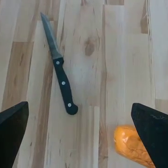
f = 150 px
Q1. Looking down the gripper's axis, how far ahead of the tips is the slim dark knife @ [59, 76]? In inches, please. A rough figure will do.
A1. 6 inches.

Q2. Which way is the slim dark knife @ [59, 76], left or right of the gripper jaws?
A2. Looks like left.

